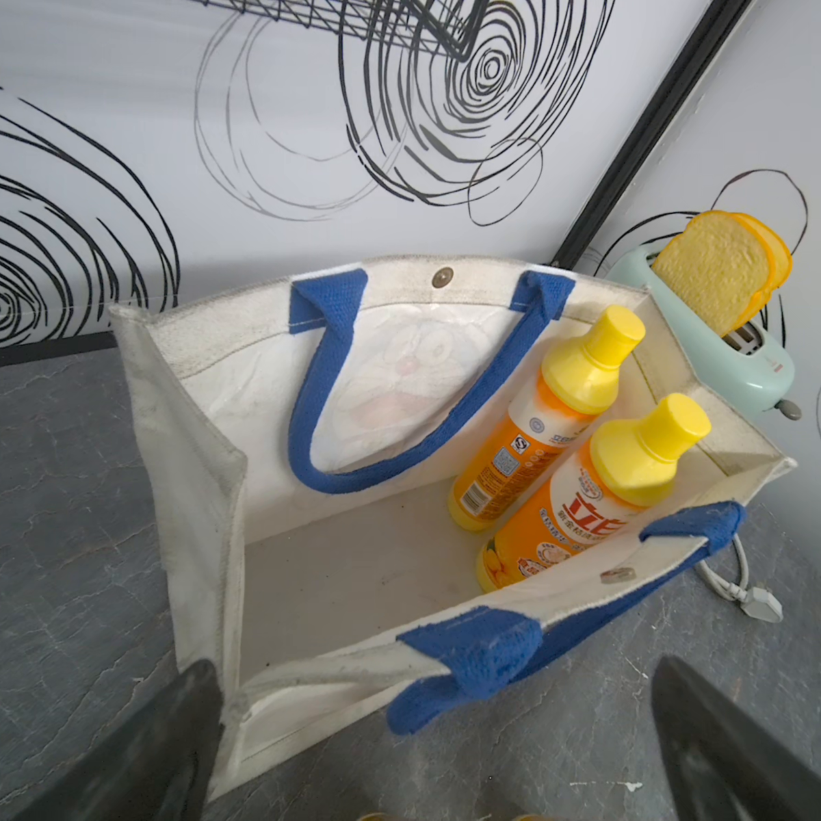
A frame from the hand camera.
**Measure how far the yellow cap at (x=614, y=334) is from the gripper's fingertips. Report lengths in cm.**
22.5

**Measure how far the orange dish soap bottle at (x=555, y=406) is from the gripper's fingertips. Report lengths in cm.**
23.2

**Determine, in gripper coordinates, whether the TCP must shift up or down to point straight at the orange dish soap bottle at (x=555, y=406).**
down

